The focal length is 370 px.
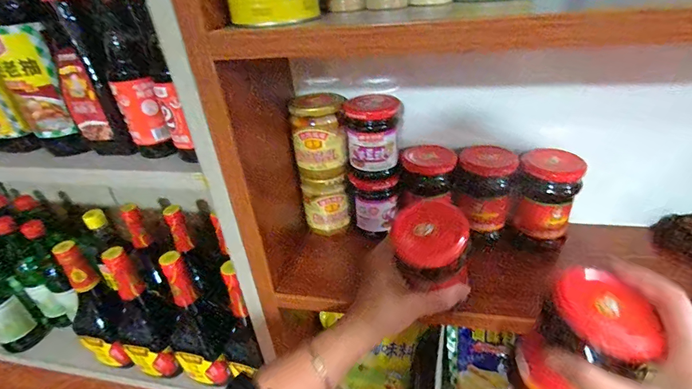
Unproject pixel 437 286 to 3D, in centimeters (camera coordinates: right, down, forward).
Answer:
(8.2, 8.3, 33.1)

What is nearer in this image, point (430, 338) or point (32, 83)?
point (32, 83)

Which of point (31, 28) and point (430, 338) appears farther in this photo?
point (430, 338)

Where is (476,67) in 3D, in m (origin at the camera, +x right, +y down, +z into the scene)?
(0.147, -0.143, 0.414)

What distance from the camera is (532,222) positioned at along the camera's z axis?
0.42 meters

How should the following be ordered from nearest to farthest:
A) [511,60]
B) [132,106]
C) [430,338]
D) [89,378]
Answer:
[132,106], [511,60], [430,338], [89,378]

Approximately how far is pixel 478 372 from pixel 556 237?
253mm

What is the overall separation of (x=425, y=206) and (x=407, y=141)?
15.7 centimetres

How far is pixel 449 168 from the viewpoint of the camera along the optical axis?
427 mm

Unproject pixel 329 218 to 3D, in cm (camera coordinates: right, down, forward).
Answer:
(-2.2, 3.2, 48.6)

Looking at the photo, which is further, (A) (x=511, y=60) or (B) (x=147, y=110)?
(A) (x=511, y=60)

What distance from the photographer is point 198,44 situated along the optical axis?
0.27m

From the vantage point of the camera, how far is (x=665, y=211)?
0.46 meters

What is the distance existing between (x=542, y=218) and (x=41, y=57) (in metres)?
0.54

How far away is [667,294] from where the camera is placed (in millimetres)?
236

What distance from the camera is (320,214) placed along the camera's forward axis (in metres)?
0.48

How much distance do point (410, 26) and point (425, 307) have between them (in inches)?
10.50

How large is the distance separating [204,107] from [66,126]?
19.2cm

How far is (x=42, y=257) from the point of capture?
704 millimetres

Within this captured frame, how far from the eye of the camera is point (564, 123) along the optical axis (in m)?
0.45

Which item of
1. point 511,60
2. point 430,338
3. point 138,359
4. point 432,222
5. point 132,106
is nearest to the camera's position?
point 432,222

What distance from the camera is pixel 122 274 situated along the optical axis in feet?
1.81

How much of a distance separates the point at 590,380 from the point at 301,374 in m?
0.21
